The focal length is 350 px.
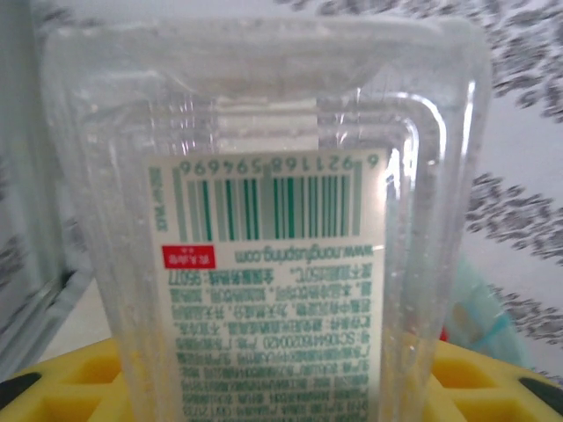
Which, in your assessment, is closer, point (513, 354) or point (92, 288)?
point (513, 354)

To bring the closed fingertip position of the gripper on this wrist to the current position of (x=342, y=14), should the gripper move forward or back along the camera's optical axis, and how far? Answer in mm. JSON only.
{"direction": "forward", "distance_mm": 167}

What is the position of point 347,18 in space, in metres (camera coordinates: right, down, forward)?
(0.054, -0.147, 0.259)

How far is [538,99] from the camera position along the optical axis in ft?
0.930

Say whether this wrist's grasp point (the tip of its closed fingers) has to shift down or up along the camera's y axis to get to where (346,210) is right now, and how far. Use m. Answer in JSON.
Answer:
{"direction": "up", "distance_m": 0.035}

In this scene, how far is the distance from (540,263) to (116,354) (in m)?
0.478

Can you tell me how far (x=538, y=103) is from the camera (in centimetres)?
28.6

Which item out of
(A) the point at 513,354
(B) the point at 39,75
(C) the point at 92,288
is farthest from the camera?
(C) the point at 92,288

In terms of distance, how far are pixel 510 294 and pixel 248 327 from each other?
19.72 inches

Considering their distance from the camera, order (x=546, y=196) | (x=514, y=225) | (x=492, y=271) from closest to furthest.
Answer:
(x=546, y=196), (x=514, y=225), (x=492, y=271)

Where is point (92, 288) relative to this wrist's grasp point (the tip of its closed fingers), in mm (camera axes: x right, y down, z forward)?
(-274, 78, 419)

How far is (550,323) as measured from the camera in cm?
47.0

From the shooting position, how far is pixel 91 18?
0.936ft

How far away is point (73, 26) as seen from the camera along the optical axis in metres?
0.292

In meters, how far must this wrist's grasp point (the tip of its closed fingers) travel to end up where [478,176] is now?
0.324

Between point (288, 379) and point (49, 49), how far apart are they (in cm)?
35.3

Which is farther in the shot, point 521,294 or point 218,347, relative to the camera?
point 521,294

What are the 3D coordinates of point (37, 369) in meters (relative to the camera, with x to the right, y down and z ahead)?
(-0.046, 0.030, 0.066)

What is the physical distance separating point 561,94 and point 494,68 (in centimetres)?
6.1

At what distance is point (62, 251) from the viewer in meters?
0.499

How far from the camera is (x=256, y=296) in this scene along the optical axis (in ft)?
0.197

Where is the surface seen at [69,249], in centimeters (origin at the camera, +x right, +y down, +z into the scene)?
(-30.3, 5.2, 50.4)

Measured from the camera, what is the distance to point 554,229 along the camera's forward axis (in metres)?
0.367

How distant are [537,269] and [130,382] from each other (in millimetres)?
486

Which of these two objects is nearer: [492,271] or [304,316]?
[304,316]

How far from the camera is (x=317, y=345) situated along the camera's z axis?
62 millimetres

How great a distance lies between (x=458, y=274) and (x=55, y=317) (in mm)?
527
